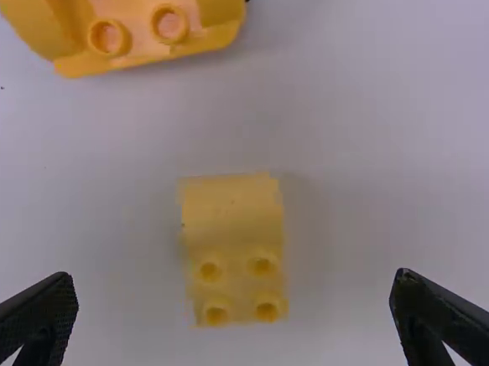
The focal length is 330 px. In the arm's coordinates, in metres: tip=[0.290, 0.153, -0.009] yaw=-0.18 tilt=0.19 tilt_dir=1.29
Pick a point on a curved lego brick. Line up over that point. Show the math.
Curved lego brick: at (233, 203)
Where the gripper would land: (231, 272)
Gap right in the image ≈ 0.001 m
Gap up in the image ≈ 0.023 m
Image right, in the arm's axes = (cos(yaw), sin(yaw)) = (cos(-0.18), sin(-0.18)) = (0.984, -0.179)
Image up, in the arm's axes = (-sin(yaw), cos(yaw)) = (0.179, 0.984)
Move = gap right × image right + gap up × image up = 0.001 × (0.984, -0.179) + 0.023 × (0.179, 0.984) = (0.005, 0.022) m
Target = tip + move = (0.290, 0.153) + (0.005, 0.022) = (0.295, 0.175) m
Length of the move = √(0.005² + 0.022²) = 0.023 m
Lined up already (within 0.02 m)? 0.023 ≥ 0.02, so no
